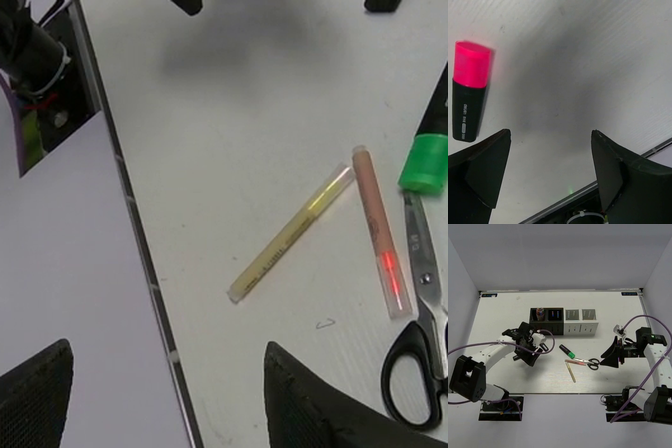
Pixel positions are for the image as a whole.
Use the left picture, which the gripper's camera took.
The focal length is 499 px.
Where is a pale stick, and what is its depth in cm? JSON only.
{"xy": [292, 232], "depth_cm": 34.1}
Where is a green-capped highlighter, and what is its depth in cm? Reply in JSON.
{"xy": [447, 108], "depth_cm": 29.8}
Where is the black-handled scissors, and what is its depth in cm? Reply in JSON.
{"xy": [441, 335], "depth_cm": 27.4}
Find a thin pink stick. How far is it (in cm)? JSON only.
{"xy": [381, 235], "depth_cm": 30.6}
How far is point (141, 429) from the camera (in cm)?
36.9
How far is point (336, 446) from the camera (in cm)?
7.8
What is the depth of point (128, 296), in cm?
41.4
